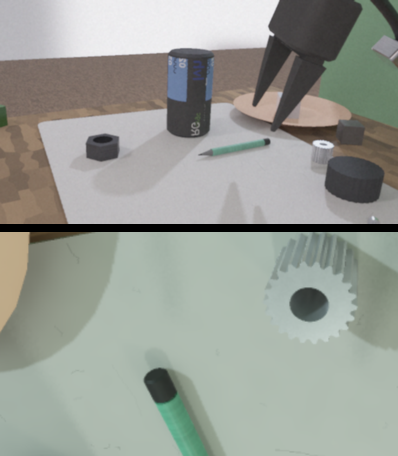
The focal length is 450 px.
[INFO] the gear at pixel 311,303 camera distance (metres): 0.131
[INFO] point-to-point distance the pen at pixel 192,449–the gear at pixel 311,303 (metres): 0.091
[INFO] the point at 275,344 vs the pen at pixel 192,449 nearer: point at 275,344
